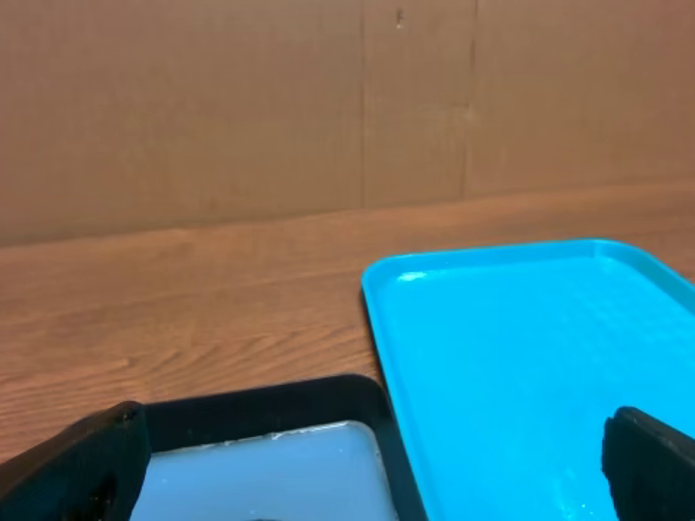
what depth is the spot at (533, 129) at
[millimetres] Leave out the unit.
641
Which of the spot at (93, 410) and the spot at (351, 145) is at the front, depth-wise?
spot at (93, 410)
For this image, determine the depth of the spot at (550, 333). [millimetres] Leave out the unit.
385
Is the spot at (317, 486) located more distant from the camera compared to the spot at (684, 401)? Yes or no?
no
From this vantage point, how far off is the spot at (679, 394) (millimetres)? Leave out the unit.
318
